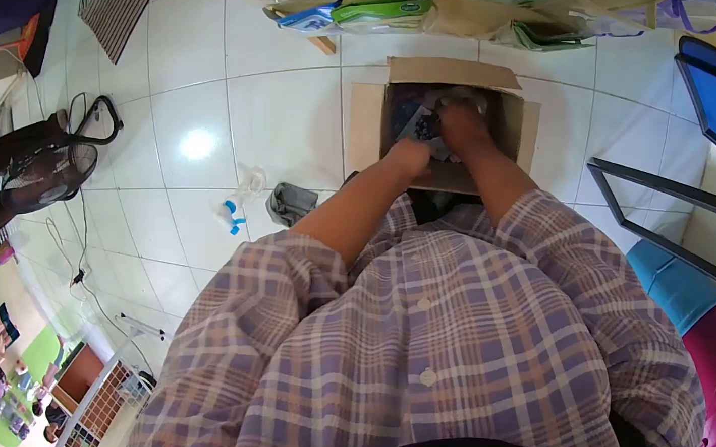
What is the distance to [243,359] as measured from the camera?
7.82 inches

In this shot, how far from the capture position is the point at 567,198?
0.675 meters

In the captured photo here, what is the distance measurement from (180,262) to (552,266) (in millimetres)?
1146

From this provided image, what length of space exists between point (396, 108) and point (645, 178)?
2.477 feet

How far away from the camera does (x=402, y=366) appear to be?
0.693 ft

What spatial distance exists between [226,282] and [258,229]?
23.22 inches

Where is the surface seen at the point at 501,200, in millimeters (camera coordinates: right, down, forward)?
(204, -32, 408)

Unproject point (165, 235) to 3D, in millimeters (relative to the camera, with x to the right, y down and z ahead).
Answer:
(-704, 47, 974)

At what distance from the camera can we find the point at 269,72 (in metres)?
0.656

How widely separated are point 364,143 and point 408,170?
0.111 metres

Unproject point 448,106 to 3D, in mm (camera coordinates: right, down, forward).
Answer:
(160, -211, 516)

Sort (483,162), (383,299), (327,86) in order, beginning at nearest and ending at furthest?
(383,299)
(483,162)
(327,86)

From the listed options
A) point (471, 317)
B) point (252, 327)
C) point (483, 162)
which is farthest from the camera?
point (483, 162)

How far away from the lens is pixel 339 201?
0.382 meters

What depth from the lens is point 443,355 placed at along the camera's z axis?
0.200 metres

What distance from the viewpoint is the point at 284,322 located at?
25.2cm

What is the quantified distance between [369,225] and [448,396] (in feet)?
0.877

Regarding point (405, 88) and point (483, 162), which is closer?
point (483, 162)

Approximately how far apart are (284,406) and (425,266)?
194mm

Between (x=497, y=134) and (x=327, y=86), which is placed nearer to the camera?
(x=497, y=134)

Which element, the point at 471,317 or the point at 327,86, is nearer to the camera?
the point at 471,317

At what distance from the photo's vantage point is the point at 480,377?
0.179 m

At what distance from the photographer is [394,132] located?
0.624m
